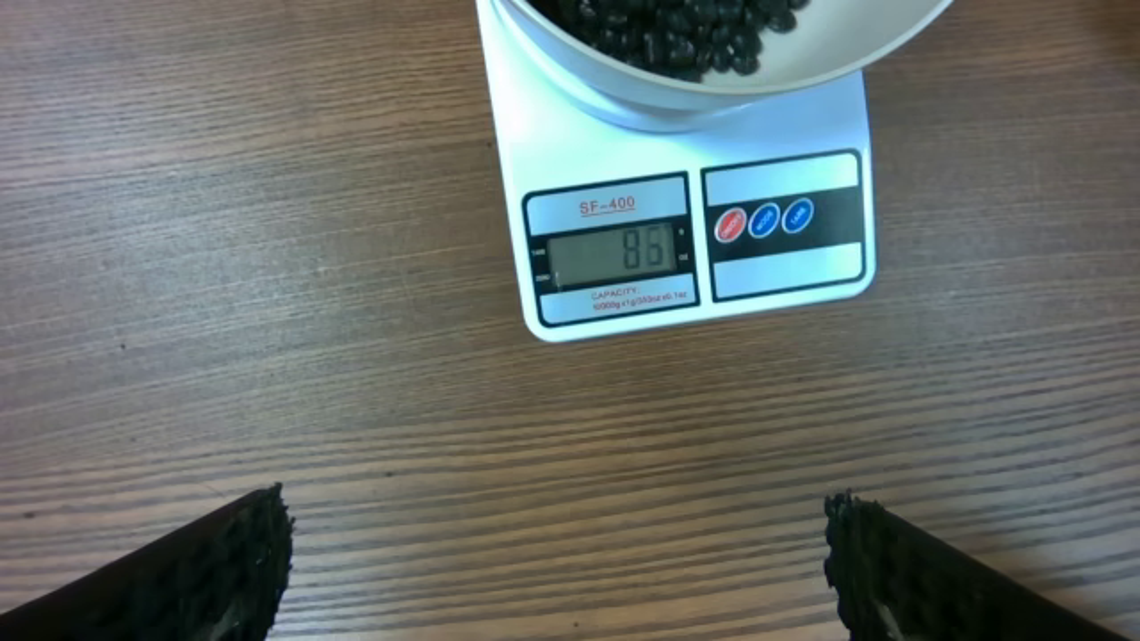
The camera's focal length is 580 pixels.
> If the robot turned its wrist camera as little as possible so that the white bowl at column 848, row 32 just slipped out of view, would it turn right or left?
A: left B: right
A
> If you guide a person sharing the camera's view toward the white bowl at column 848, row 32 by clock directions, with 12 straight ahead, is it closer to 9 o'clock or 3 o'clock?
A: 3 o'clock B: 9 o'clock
A
